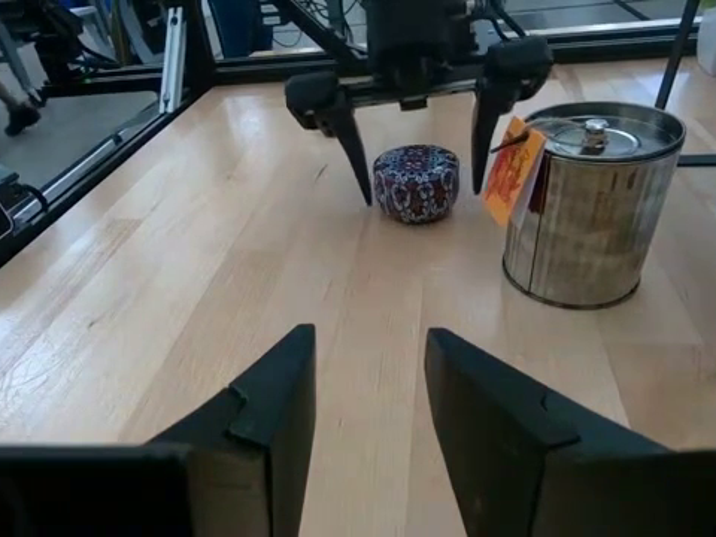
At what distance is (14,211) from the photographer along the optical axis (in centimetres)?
40.2

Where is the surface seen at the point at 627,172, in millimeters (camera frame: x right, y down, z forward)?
(122, -44, 227)

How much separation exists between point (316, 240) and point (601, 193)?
0.189 metres

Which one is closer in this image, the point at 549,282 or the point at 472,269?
the point at 549,282

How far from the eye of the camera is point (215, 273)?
13.09 inches

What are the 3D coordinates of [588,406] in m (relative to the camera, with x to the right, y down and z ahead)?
(0.104, 0.063, 0.225)

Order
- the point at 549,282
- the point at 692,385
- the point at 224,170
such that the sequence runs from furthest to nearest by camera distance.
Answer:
the point at 224,170 > the point at 549,282 > the point at 692,385

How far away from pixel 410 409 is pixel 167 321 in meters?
0.161

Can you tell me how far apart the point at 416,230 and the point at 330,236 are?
0.063 meters

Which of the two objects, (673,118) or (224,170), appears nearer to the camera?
(673,118)

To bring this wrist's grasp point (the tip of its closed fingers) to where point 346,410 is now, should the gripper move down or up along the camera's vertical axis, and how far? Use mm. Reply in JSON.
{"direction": "down", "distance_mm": 50}

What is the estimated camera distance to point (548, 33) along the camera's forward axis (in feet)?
2.189

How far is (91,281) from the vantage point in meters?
0.339

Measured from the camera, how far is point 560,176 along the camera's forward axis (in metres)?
0.238

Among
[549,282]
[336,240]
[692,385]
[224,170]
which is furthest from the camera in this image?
[224,170]

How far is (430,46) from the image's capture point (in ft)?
1.064

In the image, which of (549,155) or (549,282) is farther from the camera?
(549,282)

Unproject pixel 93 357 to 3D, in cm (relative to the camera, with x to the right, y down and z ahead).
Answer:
(-15.6, 5.2, 27.7)

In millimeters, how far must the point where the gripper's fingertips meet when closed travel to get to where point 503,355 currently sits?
162

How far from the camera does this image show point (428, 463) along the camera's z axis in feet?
0.686

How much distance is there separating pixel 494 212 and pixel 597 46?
18.81 inches

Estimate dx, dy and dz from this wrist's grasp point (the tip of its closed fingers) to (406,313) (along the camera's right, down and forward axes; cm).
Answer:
(2.3, 0.8, 17.5)

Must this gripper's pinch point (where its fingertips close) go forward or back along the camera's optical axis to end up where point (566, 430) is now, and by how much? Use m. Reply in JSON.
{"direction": "back", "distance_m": 0.045}

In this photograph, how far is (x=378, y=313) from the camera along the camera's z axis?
11.28 inches

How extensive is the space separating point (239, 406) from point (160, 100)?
0.663 meters

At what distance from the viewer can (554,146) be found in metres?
0.236

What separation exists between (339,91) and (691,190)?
0.872 ft
